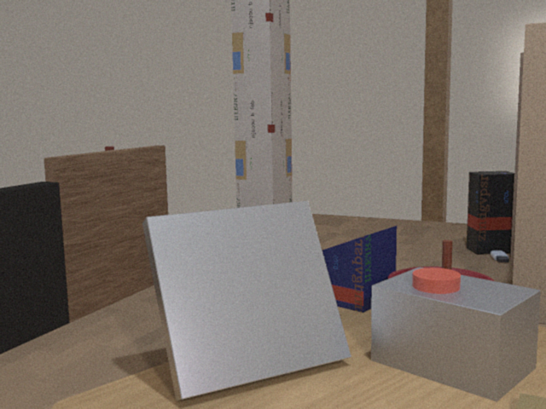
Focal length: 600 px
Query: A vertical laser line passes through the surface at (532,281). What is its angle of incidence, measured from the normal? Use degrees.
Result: Roughly 90 deg
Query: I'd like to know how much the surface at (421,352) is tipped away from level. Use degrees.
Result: Roughly 90 deg
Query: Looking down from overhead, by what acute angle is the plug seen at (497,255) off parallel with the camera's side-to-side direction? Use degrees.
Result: Roughly 83 deg
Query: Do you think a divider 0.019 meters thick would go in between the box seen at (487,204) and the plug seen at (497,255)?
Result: Nope
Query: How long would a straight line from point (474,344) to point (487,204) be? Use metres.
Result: Roughly 0.392 meters
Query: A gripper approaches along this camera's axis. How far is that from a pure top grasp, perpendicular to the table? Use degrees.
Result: Roughly 81 deg
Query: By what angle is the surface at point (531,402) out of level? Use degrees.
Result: Roughly 0 deg
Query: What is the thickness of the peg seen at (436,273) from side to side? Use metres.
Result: Roughly 0.032 meters
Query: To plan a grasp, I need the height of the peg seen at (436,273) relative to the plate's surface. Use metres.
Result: Roughly 0.009 meters
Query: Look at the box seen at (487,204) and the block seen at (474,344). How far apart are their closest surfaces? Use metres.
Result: Roughly 0.298 meters
